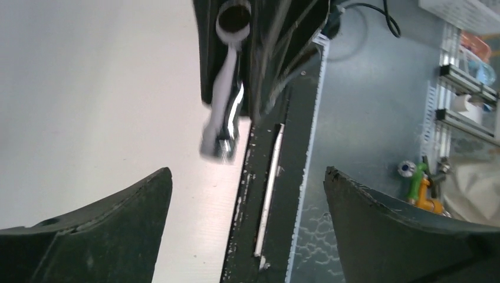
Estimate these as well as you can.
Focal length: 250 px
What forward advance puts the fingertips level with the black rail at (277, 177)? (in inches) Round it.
approx. 6 in
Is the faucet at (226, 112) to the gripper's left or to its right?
left
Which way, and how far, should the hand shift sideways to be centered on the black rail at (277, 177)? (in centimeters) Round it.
right: 5 cm
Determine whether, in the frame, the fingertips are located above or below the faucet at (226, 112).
below
